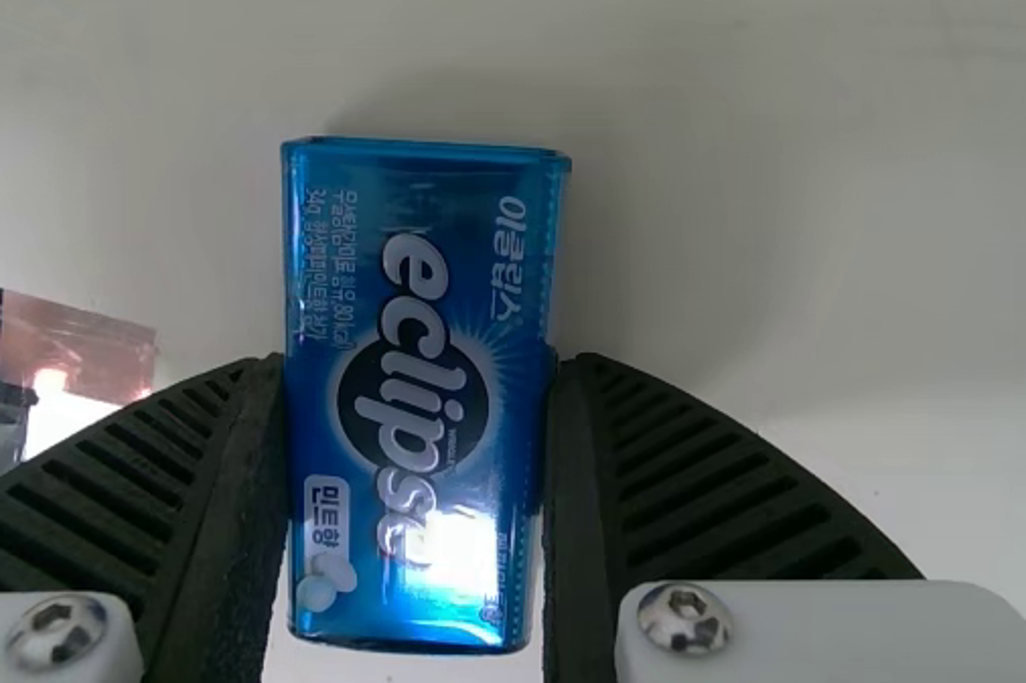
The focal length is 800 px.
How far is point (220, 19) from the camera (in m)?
0.122
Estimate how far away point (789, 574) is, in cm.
7.5
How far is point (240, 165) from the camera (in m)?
0.129
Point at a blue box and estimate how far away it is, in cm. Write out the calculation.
Pixel: (418, 242)
Opposite edges: (284, 389), (543, 402)
Span in pixels = sqrt((543 - 284)^2 + (402 - 389)^2) = 259 px
Physical span ≈ 3.5 cm
Depth = focal length * physical span / span in pixels = 800 * 3.5 / 259 = 10.8 cm
